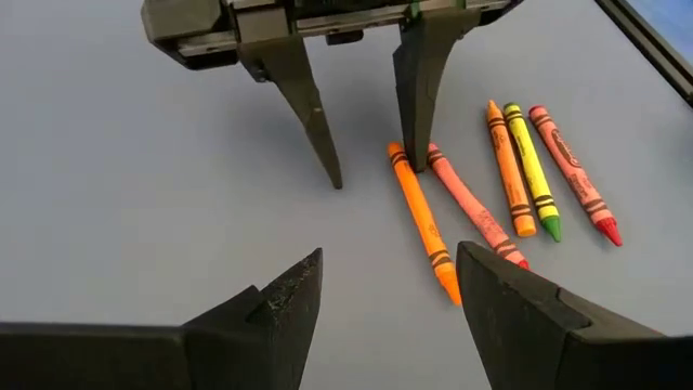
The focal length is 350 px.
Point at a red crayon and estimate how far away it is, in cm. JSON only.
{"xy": [596, 207], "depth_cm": 17.0}
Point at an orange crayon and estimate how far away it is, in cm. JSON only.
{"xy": [439, 256], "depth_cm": 15.8}
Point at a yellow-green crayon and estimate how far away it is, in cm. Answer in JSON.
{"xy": [545, 205], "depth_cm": 17.1}
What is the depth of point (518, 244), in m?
0.168
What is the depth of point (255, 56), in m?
0.150
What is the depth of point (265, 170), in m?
0.196
